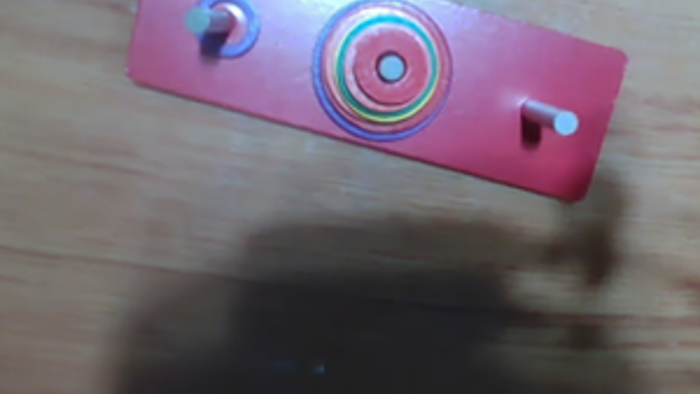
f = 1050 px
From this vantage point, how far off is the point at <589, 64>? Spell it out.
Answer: Three hundred ninety-nine millimetres
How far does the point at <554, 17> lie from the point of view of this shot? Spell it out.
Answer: Four hundred four millimetres
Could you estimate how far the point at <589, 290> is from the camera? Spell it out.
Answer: Four hundred nineteen millimetres
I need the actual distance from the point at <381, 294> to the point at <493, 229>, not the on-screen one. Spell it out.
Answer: Fifty-two millimetres
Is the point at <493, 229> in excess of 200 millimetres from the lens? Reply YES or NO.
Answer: YES
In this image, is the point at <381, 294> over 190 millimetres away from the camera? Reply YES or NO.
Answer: YES
